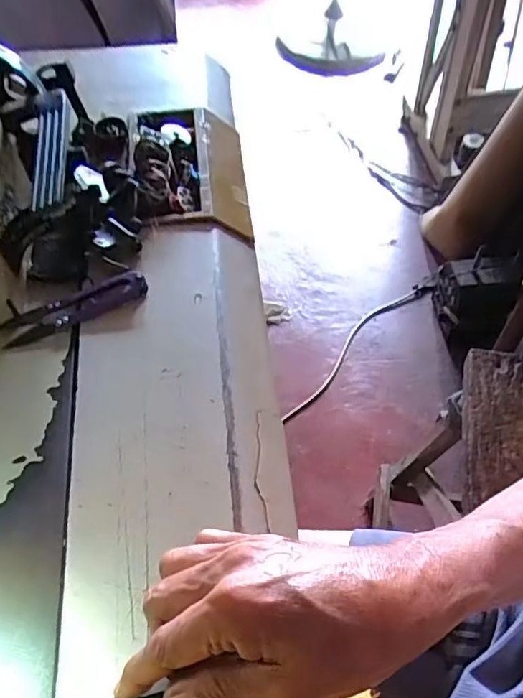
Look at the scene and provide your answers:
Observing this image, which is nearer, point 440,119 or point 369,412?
point 369,412

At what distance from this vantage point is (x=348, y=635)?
17.8 cm

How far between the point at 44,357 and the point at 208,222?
0.541 ft

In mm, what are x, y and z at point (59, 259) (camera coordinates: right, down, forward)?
(-143, -56, 417)

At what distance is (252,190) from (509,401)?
1615mm

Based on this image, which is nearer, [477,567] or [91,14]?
[477,567]

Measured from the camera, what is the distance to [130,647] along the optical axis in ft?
0.773

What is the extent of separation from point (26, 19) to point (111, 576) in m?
1.266

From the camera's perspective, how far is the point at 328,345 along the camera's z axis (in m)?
1.385

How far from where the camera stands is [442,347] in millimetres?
1378

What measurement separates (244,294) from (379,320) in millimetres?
1079

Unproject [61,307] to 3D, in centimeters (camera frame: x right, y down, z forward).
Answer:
(-13.5, -2.2, 38.8)

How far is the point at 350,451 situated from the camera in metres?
1.165

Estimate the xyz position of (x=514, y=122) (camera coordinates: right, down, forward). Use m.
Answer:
(0.489, -0.409, 1.133)

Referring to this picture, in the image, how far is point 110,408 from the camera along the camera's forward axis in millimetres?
335

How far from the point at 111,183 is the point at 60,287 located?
0.344 feet

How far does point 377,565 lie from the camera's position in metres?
0.199

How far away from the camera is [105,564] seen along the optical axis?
0.266 metres

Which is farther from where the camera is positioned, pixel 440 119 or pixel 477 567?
pixel 440 119

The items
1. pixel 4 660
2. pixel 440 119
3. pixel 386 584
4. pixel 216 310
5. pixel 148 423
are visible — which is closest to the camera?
pixel 386 584

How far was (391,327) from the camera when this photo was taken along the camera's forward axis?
1434mm

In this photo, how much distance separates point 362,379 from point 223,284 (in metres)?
0.953

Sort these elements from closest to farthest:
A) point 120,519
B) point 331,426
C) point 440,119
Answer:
point 120,519 < point 331,426 < point 440,119
